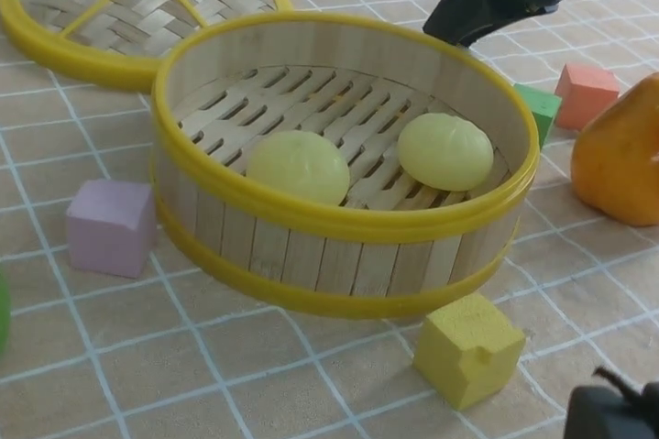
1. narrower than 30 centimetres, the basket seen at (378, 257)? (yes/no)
Yes
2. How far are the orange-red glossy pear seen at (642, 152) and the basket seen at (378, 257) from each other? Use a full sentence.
The Euclidean distance from the orange-red glossy pear seen at (642, 152) to the basket seen at (378, 257) measures 19.2 centimetres.
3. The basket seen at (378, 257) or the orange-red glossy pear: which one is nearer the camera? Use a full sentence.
Of the basket seen at (378, 257) and the orange-red glossy pear, the shallower in depth is the basket.
